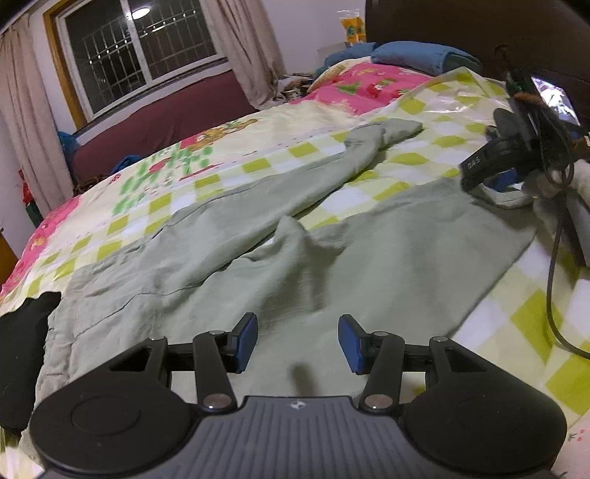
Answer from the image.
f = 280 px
Question: How much farther into the scene does the pants near column 332, row 258 lie than the bed near column 490, row 324? Answer in centimeters. Digits only.
Answer: 9.1

Question: Figure out whether the surface at column 262, row 304 or the surface at column 186, row 105 is nearer the camera.
Answer: surface at column 262, row 304

Question: Which is closer to where the photo was taken from, the surface at column 255, row 73 or the surface at column 498, row 263?
Answer: surface at column 498, row 263

Question: Can you tell me whether the surface at column 265, row 189 or the surface at column 363, row 267 is closer to the camera?
Answer: surface at column 363, row 267

Question: What's the straight distance from the surface at column 186, row 105 over to the bed near column 490, row 324? Answer in centimeters. Digits only.
Answer: 222.4

Question: Quick sanity check: the surface at column 342, row 111 more than 50 centimetres out from the camera?
Answer: yes

